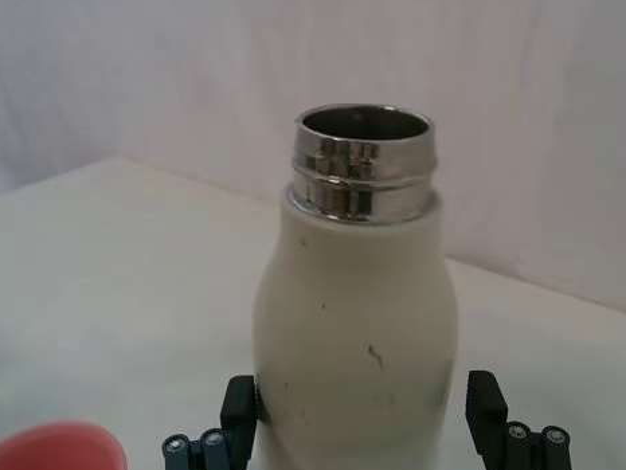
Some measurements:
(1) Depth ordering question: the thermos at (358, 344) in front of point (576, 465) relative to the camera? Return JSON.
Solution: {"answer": true}
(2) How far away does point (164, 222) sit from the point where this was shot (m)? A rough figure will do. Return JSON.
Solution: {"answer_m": 0.60}
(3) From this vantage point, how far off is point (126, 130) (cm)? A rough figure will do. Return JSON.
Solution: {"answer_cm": 73}
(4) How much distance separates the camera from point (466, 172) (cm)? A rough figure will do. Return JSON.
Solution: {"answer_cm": 46}
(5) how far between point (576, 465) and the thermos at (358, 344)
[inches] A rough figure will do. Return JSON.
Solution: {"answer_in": 9}
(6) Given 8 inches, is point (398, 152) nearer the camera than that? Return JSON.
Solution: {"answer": true}
